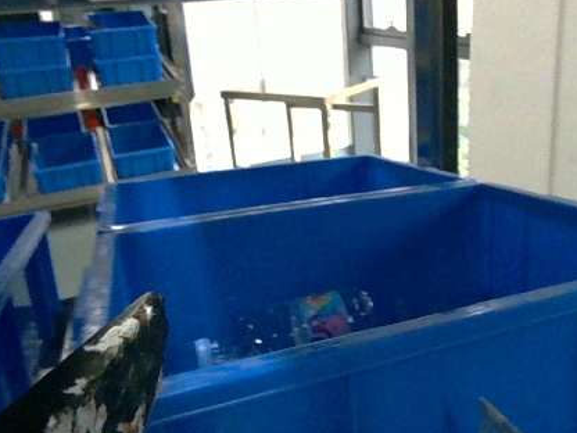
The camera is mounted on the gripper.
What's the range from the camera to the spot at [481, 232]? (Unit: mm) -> roughly 695 mm
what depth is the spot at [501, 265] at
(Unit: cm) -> roughly 66.3 cm
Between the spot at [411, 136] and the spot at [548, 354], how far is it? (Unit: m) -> roughly 0.675 m
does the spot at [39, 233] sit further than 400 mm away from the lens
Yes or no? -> yes
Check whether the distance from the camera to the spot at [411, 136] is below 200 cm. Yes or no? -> yes
